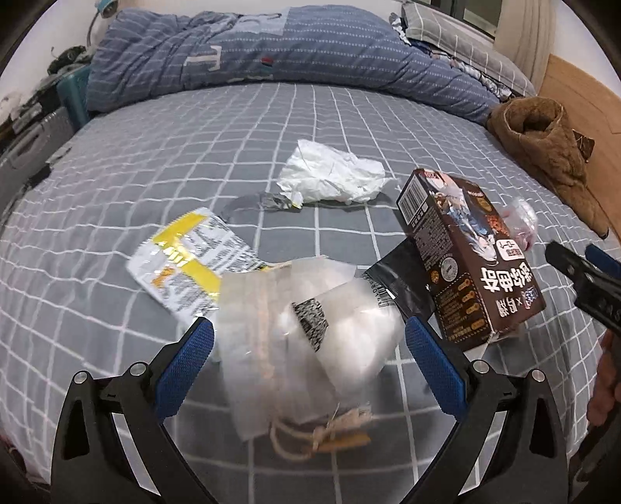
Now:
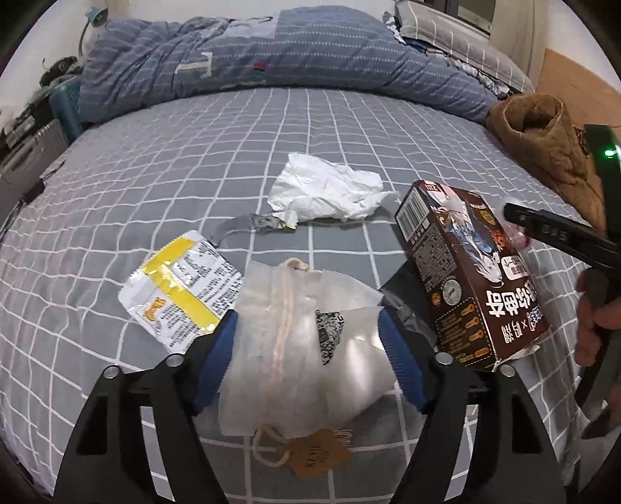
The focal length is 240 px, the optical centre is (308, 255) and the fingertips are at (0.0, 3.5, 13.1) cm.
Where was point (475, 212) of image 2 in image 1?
[472, 198]
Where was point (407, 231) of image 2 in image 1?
[408, 215]
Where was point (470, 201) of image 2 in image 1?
[467, 189]
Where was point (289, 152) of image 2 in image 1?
[297, 139]
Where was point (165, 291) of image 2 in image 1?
[174, 261]
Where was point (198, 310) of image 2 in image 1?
[207, 278]
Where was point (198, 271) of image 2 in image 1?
[208, 243]
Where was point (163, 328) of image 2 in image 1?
[171, 294]
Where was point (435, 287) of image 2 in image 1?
[434, 265]
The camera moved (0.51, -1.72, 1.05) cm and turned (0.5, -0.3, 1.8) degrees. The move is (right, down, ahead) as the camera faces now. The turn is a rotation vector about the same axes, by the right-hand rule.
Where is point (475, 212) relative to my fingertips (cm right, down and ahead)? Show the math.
Same point in image 1: (472, 198)
Lens distortion: too large to triangulate
Estimated depth ≈ 16.3 cm
Right of the camera ≈ 14.1 cm
Down from the camera ≈ -3.6 cm
Offset = (right, down, depth) - fingertips = (14.1, -3.6, 16.3) - (0.0, 3.5, 13.1) = (14.1, -7.1, 3.2) cm
Would the fingertips close on that exact spot? no
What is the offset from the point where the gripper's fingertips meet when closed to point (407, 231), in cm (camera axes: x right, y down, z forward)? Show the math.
Same point in image 1: (408, 215)
Lens distortion: too large to triangulate
Estimated depth ≈ 19.0 cm
Right of the camera ≈ 8.4 cm
Down from the camera ≈ -2.0 cm
Offset = (right, down, depth) - fingertips = (8.4, -2.0, 19.0) - (0.0, 3.5, 13.1) = (8.4, -5.5, 5.9) cm
Would the fingertips close on that exact spot? no
